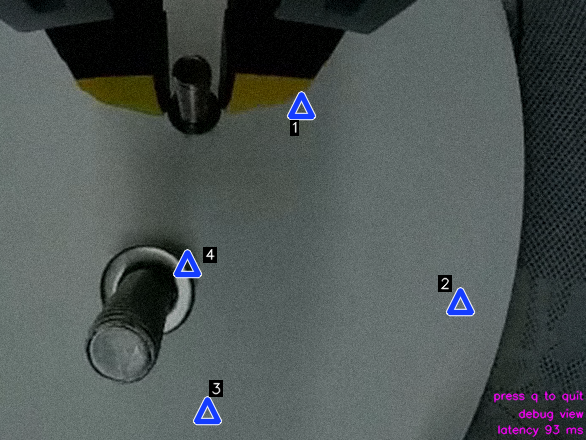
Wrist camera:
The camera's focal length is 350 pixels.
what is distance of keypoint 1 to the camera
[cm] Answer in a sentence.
Keypoint 1 sits about 14.4 cm away.
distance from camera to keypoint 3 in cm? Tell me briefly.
Close to 15.0 cm.
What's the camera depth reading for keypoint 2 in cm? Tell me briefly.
18.0 cm, roughly.
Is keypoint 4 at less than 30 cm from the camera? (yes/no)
Yes
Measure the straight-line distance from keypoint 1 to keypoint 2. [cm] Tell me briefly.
Roughly 13.3 cm in a straight line.
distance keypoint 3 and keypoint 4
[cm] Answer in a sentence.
The distance is about 7.5 cm.
